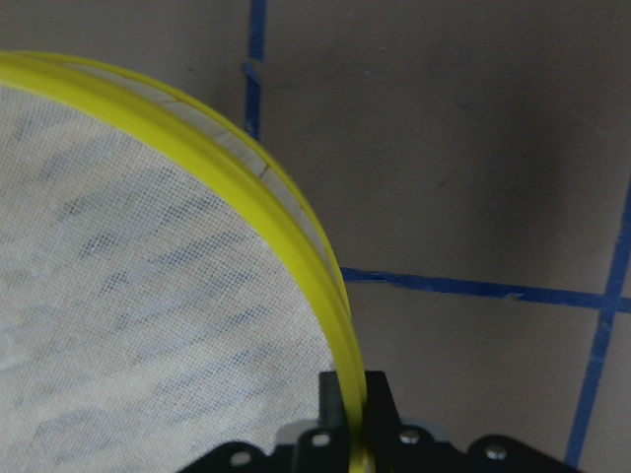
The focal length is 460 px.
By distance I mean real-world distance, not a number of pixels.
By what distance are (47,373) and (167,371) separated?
0.046 metres

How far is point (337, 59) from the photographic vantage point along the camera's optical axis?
0.281 meters

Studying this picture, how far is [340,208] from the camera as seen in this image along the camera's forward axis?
0.987 feet

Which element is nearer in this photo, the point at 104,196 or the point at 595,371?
the point at 104,196

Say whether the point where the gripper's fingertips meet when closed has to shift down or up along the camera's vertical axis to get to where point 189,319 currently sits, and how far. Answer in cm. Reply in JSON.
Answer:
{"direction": "up", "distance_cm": 2.7}

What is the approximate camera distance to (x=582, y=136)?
10.69 inches

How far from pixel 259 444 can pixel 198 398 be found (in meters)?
0.030

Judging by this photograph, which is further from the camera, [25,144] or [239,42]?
[239,42]

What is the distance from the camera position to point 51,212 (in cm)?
15.8

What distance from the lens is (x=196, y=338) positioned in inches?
6.79

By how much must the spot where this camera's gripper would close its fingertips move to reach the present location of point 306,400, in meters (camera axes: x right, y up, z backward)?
(-0.016, -0.005, -0.014)

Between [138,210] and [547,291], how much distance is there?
0.831 feet

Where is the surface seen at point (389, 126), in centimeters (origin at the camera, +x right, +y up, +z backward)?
(4.5, 6.8, -28.6)

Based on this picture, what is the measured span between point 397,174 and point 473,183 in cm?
4.7

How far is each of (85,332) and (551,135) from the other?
0.876 feet

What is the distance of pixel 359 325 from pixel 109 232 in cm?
19.6

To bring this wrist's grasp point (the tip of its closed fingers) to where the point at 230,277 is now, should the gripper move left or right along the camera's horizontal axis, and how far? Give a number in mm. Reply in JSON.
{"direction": "left", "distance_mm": 43}

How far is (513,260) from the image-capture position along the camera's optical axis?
0.961 feet

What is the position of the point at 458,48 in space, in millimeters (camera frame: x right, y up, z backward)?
(83, 111, -271)

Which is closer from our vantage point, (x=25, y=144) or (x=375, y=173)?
(x=25, y=144)

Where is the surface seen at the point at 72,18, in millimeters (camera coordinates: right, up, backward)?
(-160, 143, -298)

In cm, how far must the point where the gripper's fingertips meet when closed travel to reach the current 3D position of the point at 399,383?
17.4

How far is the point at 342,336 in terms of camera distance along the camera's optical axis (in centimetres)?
13.3

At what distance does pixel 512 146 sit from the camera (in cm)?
27.8

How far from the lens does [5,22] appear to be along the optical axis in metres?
0.305
